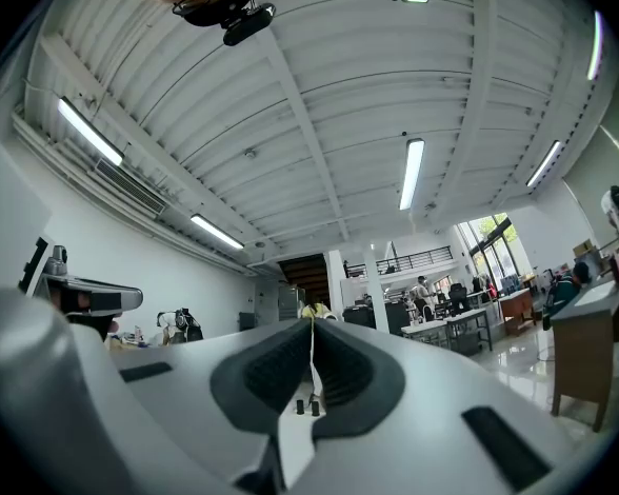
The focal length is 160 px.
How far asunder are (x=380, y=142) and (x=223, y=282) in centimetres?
457.1

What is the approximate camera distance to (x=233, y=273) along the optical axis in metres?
4.40

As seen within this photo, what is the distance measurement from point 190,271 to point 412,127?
4.67m

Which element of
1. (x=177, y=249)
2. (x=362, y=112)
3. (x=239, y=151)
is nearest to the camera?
(x=362, y=112)

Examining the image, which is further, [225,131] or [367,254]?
[367,254]

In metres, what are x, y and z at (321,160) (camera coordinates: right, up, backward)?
(0.135, 0.988, -1.654)

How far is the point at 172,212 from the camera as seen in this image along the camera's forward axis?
2.38 metres

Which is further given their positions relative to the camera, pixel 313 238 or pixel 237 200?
pixel 313 238

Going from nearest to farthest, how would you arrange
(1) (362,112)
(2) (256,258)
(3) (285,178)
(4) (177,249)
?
(1) (362,112)
(3) (285,178)
(4) (177,249)
(2) (256,258)

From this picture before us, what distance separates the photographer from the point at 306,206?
2.66 m

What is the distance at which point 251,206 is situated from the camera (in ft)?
8.36

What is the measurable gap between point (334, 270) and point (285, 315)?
64.24 inches

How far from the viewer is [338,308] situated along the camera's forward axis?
358.5 cm

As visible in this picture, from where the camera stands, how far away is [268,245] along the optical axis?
144.19 inches

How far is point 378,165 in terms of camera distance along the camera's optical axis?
1906 millimetres

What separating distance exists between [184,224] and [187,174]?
1471mm

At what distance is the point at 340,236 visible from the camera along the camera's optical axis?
11.610 feet

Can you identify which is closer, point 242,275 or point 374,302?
point 374,302

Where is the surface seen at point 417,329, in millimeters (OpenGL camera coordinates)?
(1846, -1427, -2251)

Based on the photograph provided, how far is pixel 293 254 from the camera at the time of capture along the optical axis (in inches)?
149.68

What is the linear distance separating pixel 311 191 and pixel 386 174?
3.810 feet

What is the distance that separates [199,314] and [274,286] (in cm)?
267.0

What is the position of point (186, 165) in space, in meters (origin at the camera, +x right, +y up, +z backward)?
(-1.633, 1.063, -1.653)
